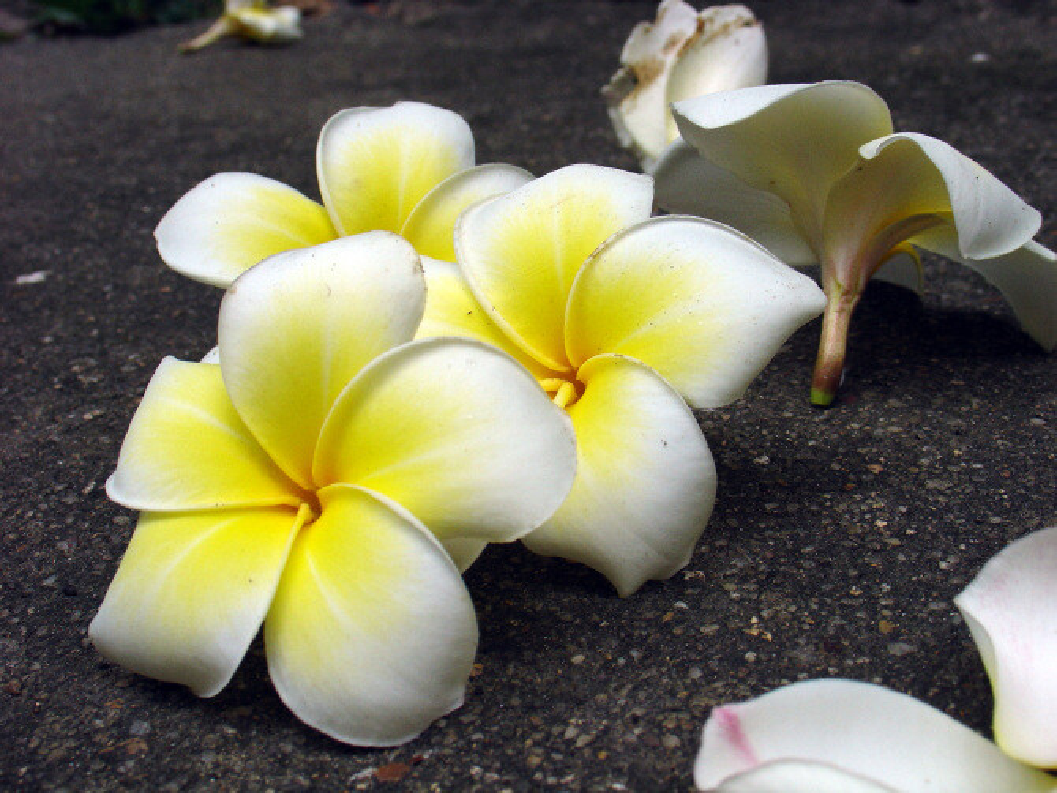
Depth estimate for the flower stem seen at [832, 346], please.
Approx. 11.5 inches
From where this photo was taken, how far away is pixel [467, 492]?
Approx. 8.4 inches
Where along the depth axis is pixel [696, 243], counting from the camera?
Approx. 9.4 inches
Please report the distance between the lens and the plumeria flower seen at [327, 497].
Approx. 8.9 inches
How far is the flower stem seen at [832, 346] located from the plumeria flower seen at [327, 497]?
Approx. 4.2 inches
